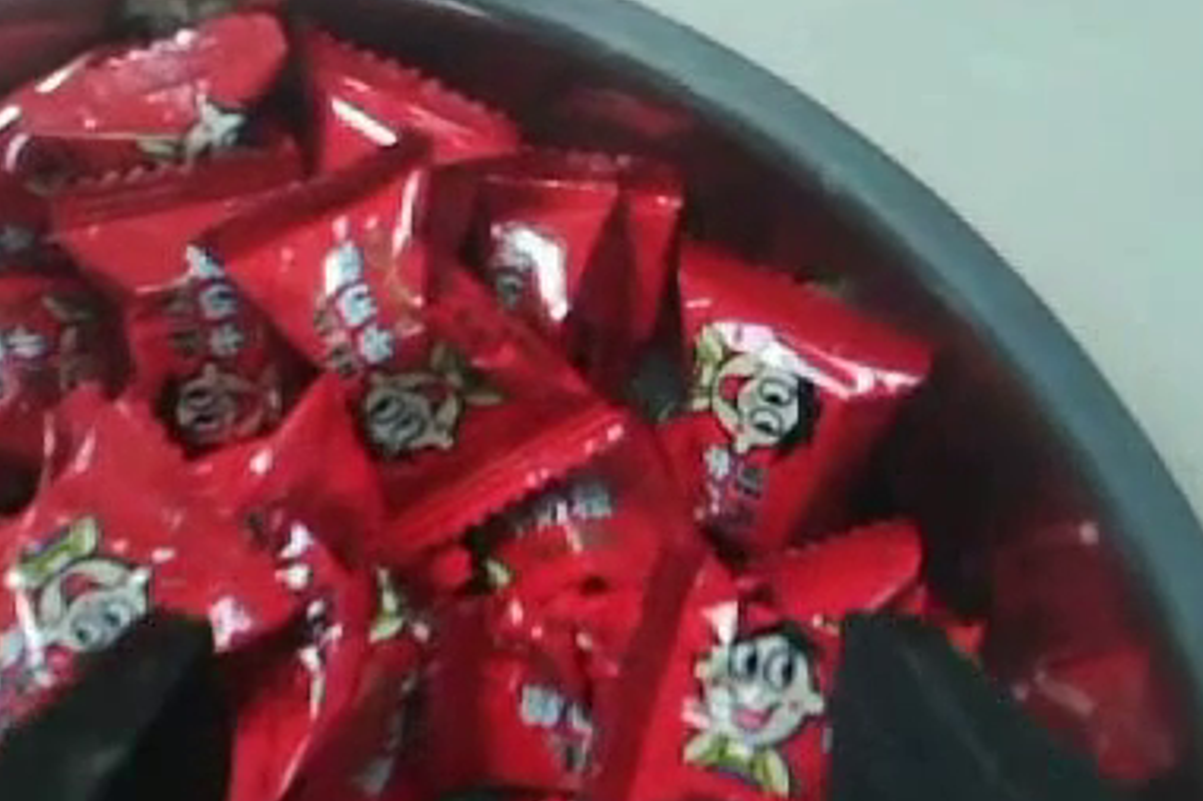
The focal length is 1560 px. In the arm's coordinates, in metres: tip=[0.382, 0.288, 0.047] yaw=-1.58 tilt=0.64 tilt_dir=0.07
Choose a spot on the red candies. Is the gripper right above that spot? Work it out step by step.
Red candies: at (413, 394)
Spot straight below the gripper: (545, 732)
Gap right in the picture ≈ -0.015 m
Gap up in the picture ≈ 0.035 m
Picture right, in the arm's axes = (cos(yaw), sin(yaw)) = (cos(-1.58), sin(-1.58)) = (-0.009, -1.000)
Picture up, in the arm's axes = (-sin(yaw), cos(yaw)) = (1.000, -0.009)
Move = gap right × picture right + gap up × picture up = -0.015 × (-0.009, -1.000) + 0.035 × (1.000, -0.009) = (0.035, 0.015) m
Target = tip + move = (0.382, 0.288) + (0.035, 0.015) = (0.417, 0.303) m
Distance to move = √(0.035² + 0.015²) = 0.038 m
Lined up (within 0.02 m)? 0.038 ≥ 0.02, so no
